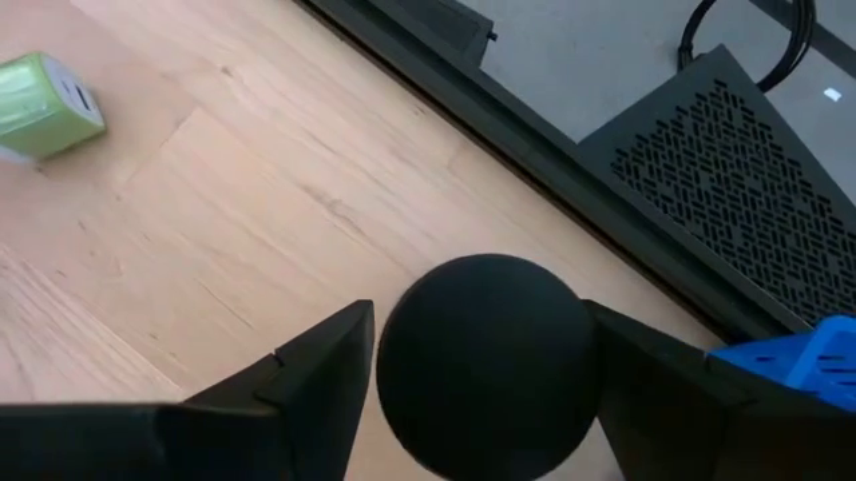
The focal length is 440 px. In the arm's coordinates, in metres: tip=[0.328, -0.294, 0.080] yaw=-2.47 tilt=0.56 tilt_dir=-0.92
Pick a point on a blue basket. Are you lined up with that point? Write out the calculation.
Blue basket: at (807, 361)
Spot straight below the gripper: (471, 316)
Offset right in the picture ~ 0.107 m
Offset up in the picture ~ -0.012 m
Picture right, in the arm's axes = (cos(yaw), sin(yaw)) = (cos(-2.47), sin(-2.47)) = (-0.783, -0.622)
Picture up, in the arm's axes = (-sin(yaw), cos(yaw)) = (0.622, -0.783)
Move = offset right * picture right + offset up * picture up = 0.107 * (-0.783, -0.622) + (-0.012) * (0.622, -0.783) = (-0.091, -0.057) m
Goal = tip + move = (0.328, -0.294) + (-0.091, -0.057) = (0.237, -0.351) m
Length of the move = sqrt((-0.091)**2 + (-0.057)**2) = 0.107 m
Lined up (within 0.02 m)? 0.107 >= 0.02, so no
